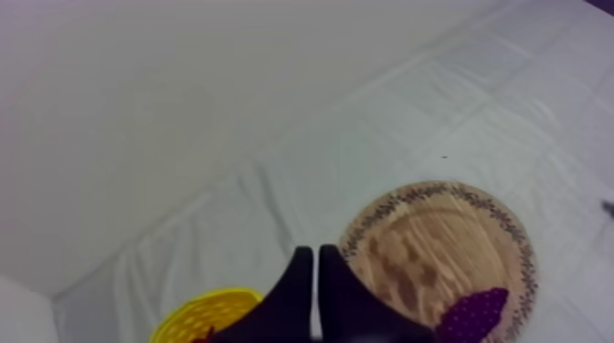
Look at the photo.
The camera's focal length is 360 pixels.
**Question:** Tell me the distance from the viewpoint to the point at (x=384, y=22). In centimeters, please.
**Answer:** 68.9

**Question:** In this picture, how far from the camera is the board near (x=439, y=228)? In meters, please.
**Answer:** 0.541

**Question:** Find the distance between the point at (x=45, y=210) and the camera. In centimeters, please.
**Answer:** 53.0

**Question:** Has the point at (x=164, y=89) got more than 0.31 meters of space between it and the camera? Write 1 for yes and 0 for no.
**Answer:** 1

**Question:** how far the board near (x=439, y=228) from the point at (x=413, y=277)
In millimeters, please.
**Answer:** 95

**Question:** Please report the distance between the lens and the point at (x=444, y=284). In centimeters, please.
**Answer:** 48.6

